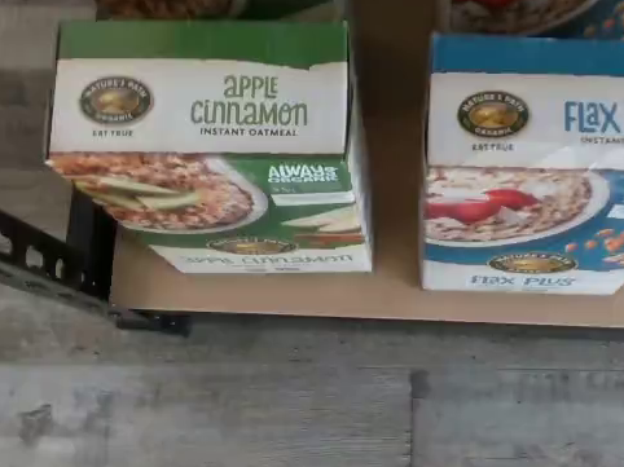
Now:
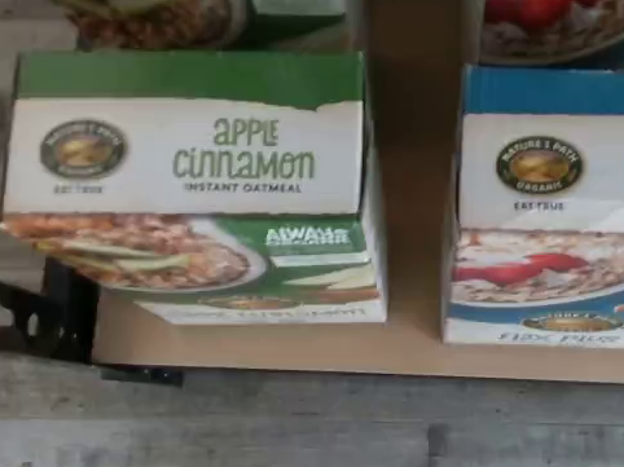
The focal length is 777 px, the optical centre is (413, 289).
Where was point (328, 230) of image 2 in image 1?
[319, 168]
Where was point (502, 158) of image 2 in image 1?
[463, 108]
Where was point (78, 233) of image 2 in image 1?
[112, 170]
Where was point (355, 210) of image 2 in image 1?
[342, 150]
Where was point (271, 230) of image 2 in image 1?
[272, 167]
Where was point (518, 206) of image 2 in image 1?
[475, 147]
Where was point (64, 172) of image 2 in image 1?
[100, 119]
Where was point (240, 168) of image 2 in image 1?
[246, 116]
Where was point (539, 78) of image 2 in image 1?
[493, 43]
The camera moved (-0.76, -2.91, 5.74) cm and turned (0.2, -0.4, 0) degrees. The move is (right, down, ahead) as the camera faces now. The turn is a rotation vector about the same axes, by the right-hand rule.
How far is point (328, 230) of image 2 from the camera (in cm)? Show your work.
Match in image 1: (319, 168)
Lens distortion: small
Corrected for the turn = (319, 168) rotated by (-0.2, 0.4, 0) degrees = (325, 171)
Parallax in y = 171 - 230 = -59 px
Pixels from centre = 171 - 289 = -118 px
Depth = (focal length * move down - pixels from centre * move ahead) / parallax = (777 * (-2.91) - (-118) * 5.74) / (-59) = (-2261.07 - (-677.32)) / (-59) = -1583.75 / (-59) = 26.8 cm
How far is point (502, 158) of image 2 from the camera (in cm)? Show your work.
Match in image 1: (463, 108)
Lens distortion: small
Corrected for the turn = (463, 108) rotated by (-0.2, 0.4, 0) degrees = (468, 111)
Parallax in y = 111 - 158 = -47 px
Pixels from centre = 111 - 289 = -178 px
Depth = (focal length * move down - pixels from centre * move ahead) / parallax = (777 * (-2.91) - (-178) * 5.74) / (-47) = (-2261.07 - (-1021.72)) / (-47) = -1239.35 / (-47) = 26.4 cm
